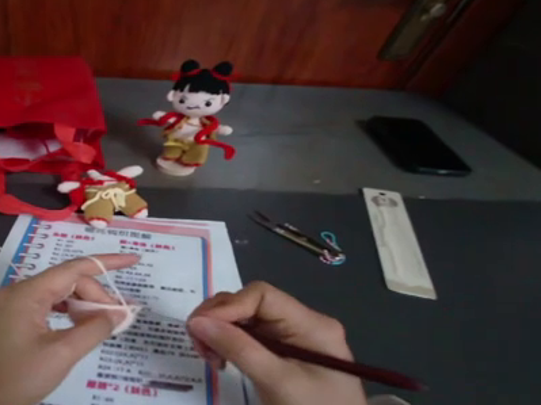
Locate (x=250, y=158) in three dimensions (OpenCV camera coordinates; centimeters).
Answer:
(-2.8, -7.8, 62.1)

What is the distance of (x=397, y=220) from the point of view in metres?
0.56

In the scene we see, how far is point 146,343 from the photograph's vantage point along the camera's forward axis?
307 millimetres

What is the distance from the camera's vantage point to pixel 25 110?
0.43m

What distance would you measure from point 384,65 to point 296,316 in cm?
81.4

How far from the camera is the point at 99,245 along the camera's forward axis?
14.85 inches

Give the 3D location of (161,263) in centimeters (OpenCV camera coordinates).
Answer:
(-9.2, 7.2, 38.5)

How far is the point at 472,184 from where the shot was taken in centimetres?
66.3

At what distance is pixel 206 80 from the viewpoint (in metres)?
0.46

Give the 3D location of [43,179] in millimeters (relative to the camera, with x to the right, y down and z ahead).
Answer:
(-239, -39, 435)

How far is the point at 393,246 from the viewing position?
0.51 m

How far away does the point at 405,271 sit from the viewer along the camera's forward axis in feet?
1.57

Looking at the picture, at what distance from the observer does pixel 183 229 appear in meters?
0.43
